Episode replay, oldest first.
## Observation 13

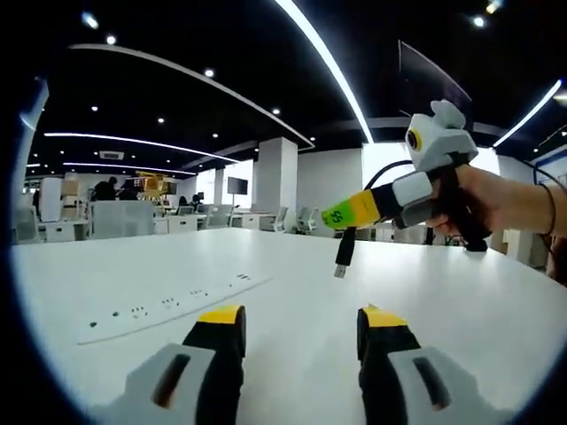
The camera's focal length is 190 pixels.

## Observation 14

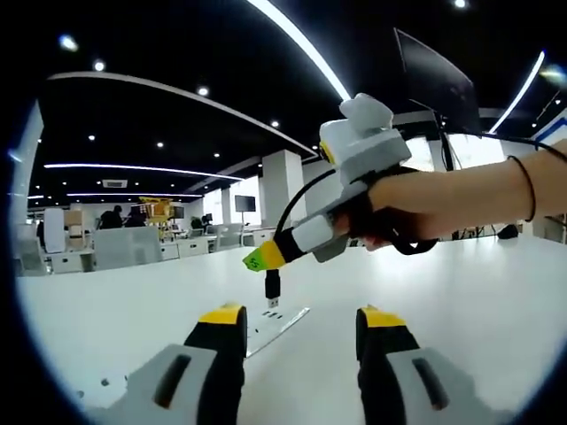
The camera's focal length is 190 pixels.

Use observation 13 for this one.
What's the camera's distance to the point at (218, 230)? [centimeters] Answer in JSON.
{"value_cm": 86.2}
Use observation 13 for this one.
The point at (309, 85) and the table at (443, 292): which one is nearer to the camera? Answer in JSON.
{"value": "table at (443, 292)"}
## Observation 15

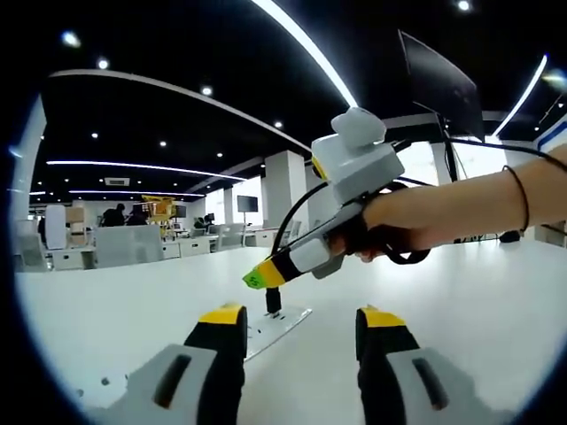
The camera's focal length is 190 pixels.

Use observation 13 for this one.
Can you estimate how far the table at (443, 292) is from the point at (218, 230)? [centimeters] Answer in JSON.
{"value_cm": 90.1}
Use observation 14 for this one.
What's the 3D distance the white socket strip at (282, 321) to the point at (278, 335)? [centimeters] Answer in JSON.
{"value_cm": 2.7}
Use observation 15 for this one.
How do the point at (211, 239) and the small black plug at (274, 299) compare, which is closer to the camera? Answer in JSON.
{"value": "small black plug at (274, 299)"}
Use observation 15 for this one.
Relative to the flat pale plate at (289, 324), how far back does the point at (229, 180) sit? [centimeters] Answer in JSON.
{"value_cm": 549.7}
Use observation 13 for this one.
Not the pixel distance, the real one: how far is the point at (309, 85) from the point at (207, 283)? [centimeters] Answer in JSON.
{"value_cm": 322.4}
